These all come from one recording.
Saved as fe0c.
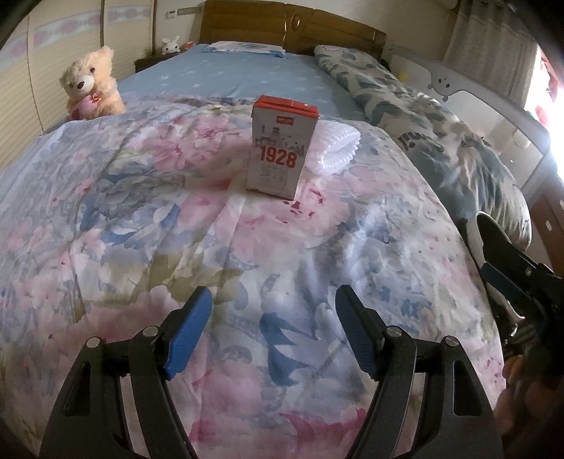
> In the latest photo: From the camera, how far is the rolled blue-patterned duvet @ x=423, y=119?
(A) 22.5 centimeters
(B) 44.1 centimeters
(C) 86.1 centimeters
(B) 44.1 centimeters
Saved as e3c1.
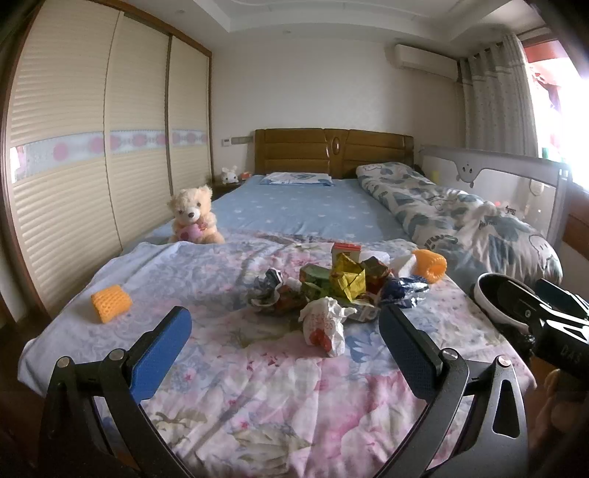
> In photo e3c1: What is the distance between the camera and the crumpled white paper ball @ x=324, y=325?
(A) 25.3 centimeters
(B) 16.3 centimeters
(A) 25.3 centimeters
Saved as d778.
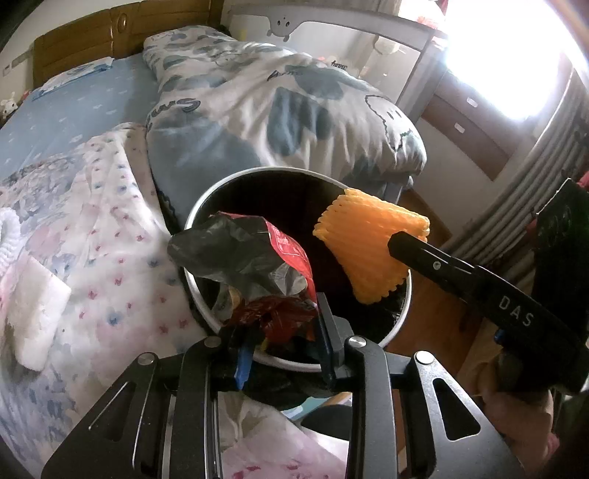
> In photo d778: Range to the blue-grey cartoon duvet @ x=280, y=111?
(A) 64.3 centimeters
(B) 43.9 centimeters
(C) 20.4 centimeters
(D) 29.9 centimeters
(D) 29.9 centimeters
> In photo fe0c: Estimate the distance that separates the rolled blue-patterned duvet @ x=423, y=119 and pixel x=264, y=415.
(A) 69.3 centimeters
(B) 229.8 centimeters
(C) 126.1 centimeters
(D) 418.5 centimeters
(A) 69.3 centimeters
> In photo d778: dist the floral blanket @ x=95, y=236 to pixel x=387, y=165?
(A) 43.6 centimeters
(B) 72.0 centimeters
(A) 43.6 centimeters
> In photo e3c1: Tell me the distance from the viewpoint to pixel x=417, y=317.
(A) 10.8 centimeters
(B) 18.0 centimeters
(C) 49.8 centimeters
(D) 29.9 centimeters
(D) 29.9 centimeters
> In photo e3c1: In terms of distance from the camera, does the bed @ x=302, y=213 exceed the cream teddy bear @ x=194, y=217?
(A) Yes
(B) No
(A) Yes
